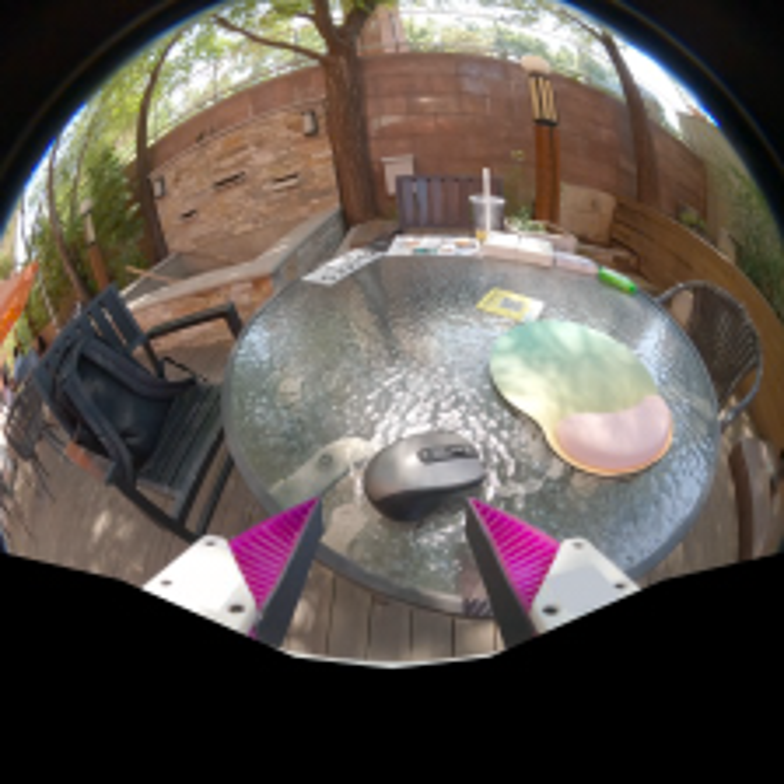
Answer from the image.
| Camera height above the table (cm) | 21.7 |
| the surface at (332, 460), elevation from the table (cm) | 0.0 |
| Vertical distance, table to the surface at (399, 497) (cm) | 2.4 |
